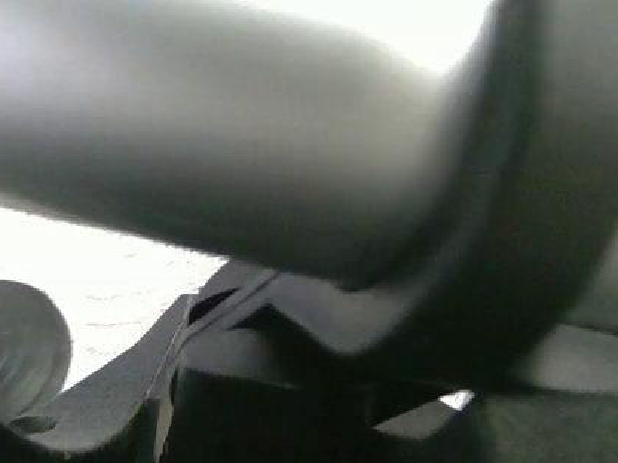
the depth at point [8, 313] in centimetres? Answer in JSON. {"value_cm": 38.3}
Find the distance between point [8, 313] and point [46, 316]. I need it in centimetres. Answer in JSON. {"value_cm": 2.4}
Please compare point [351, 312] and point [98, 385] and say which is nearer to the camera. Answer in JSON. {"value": "point [351, 312]"}
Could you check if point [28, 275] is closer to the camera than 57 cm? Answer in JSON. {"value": true}
